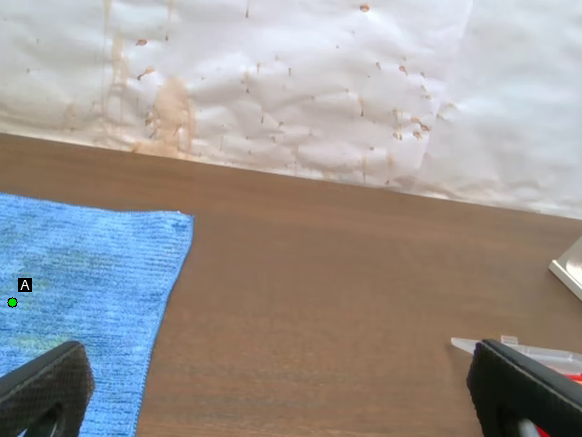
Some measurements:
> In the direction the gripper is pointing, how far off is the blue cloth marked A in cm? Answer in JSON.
{"estimate_cm": 16.2}
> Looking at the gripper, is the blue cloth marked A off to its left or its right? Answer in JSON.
{"estimate": "left"}
